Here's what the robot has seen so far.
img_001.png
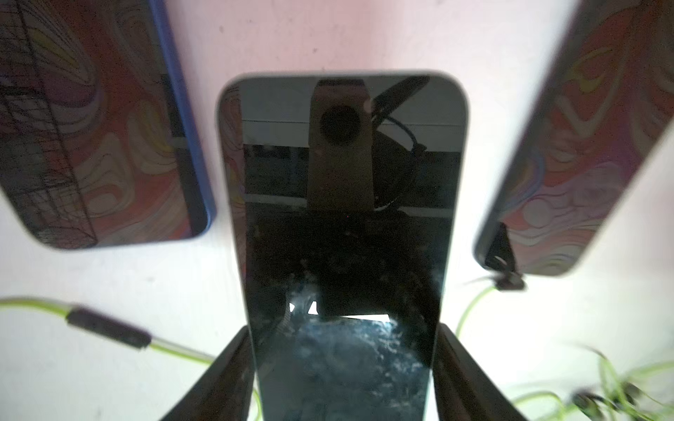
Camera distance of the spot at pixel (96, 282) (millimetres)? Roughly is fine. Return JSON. {"answer_mm": 114}
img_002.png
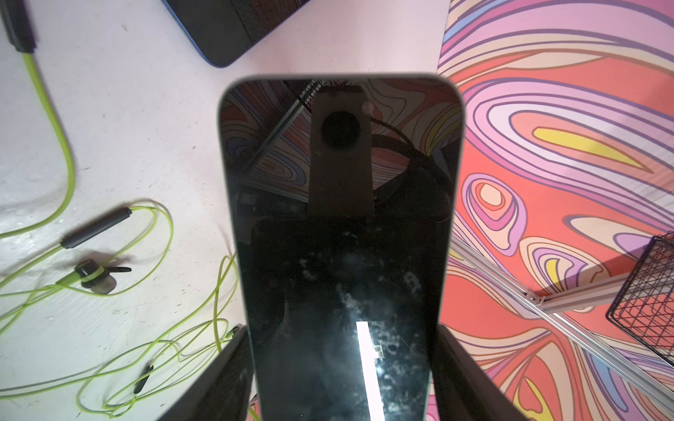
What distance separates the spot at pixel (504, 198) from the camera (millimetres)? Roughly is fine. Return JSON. {"answer_mm": 543}
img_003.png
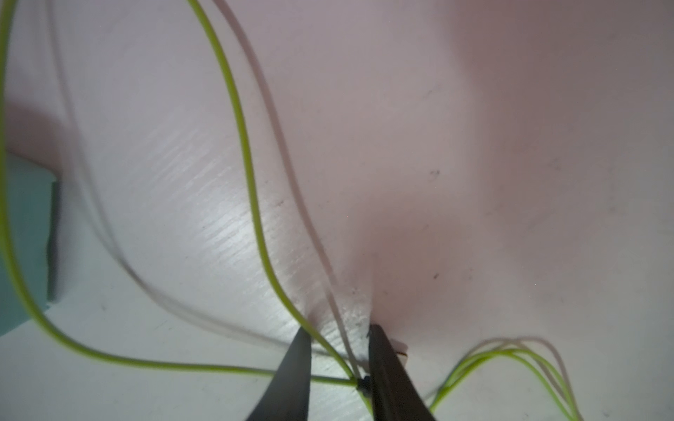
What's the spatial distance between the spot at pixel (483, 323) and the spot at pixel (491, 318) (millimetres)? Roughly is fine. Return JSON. {"answer_mm": 3}
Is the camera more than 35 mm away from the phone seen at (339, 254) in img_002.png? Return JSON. {"answer": true}
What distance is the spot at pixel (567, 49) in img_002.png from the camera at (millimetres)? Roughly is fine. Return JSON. {"answer_mm": 307}
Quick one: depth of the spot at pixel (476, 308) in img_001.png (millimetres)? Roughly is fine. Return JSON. {"answer_mm": 158}
